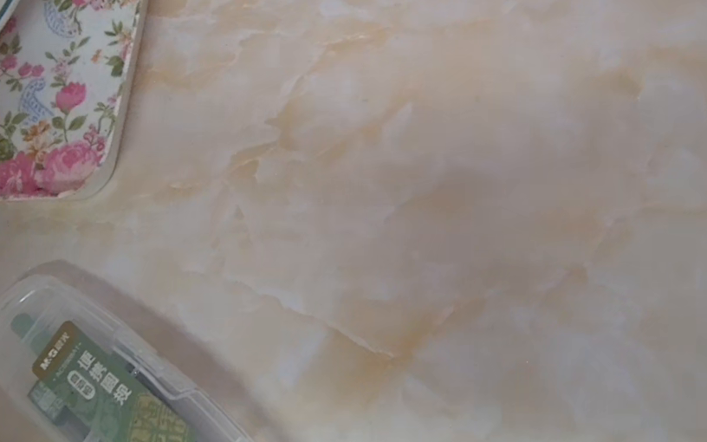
The spot at (458, 431) lies at roughly 8 inches from the camera.
The depth at the spot at (119, 332) is 8 inches.
In camera coordinates, the spot at (474, 18) has a depth of 10 inches.
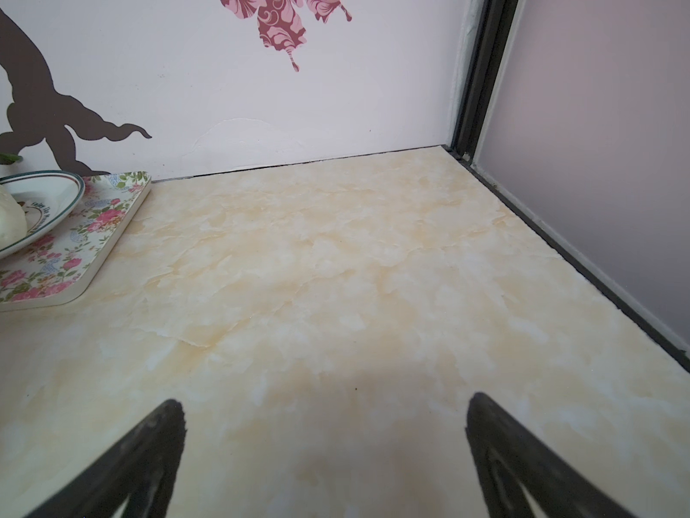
The spot at (210, 114) lies at roughly 16 inches from the camera.
The depth at the spot at (136, 118) is 15 inches.
In camera coordinates, the spot at (45, 351) has a depth of 8 inches.
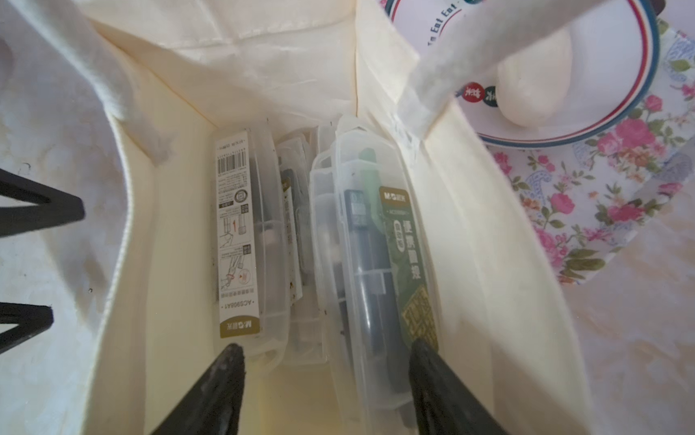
The spot at (367, 8) lies at roughly 4 inches from the camera.
The depth at the spot at (572, 106) is 8 inches.
In camera coordinates, the spot at (600, 291) has a depth of 8 inches.
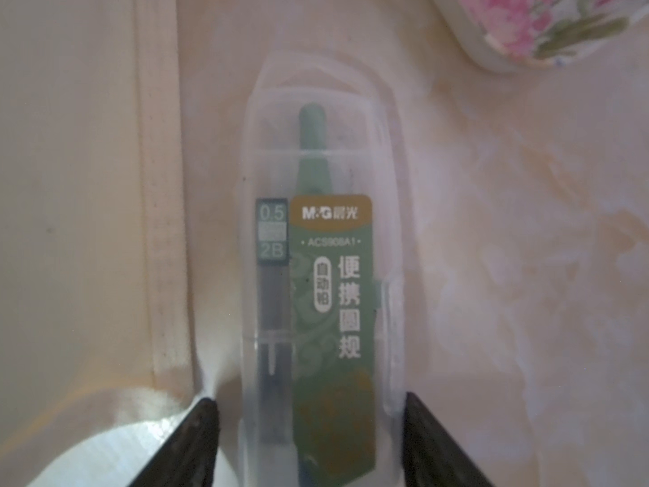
The spot at (75, 448) lies at roughly 4 inches from the camera.
The depth at the spot at (633, 83) is 4 inches.
In camera coordinates, the spot at (47, 224) has a depth of 3 inches.
